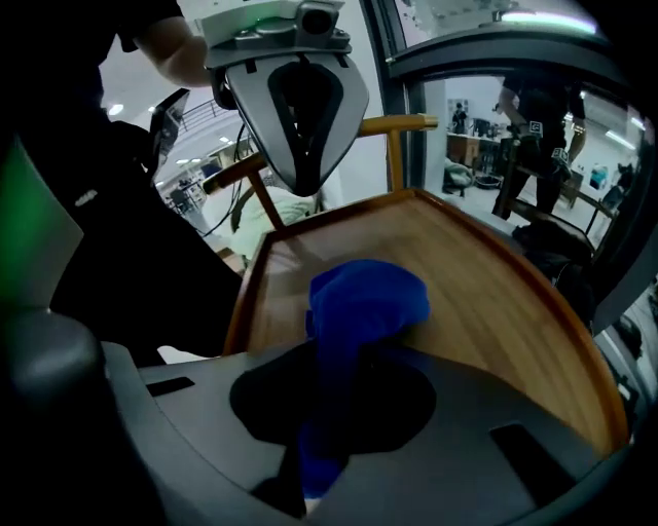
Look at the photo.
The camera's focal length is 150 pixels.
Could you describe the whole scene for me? A gripper is holding or hovering over a piece of blue fabric above a wooden surface with a raised rim, and a similar grey device is visible on the far side. A person in dark clothes stands at the left, and a mirror on the right reflects a figure and part of the room. The background looks like a bright indoor space with white walls and ceiling lights.
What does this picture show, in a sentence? It shows a close-up view from a gripper with blue fabric at its jaws over a rimmed wooden surface, with a second grey device opposite and a person standing nearby.
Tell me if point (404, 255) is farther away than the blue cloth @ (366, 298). Yes
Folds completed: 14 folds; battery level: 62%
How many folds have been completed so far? 14 folds
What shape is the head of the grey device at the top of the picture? It tapers downward to a rounded point, a bit like a shield.
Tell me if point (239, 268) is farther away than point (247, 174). Yes
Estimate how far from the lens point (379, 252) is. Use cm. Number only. 17.7
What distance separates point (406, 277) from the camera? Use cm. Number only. 11.3
